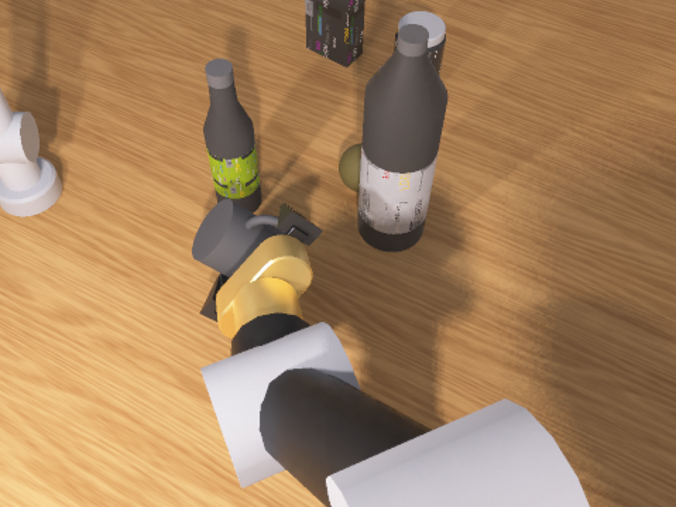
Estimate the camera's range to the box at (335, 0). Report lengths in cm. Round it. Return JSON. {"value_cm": 102}
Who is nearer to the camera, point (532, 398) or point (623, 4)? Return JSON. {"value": "point (532, 398)"}
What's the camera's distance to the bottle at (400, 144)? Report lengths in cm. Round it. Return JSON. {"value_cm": 74}
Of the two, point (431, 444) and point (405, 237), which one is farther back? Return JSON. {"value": "point (405, 237)"}
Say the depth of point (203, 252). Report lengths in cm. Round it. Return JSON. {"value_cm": 76}
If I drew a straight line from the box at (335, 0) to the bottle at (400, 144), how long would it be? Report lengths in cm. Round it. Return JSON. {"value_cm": 38}
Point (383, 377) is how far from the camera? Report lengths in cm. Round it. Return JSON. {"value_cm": 81}
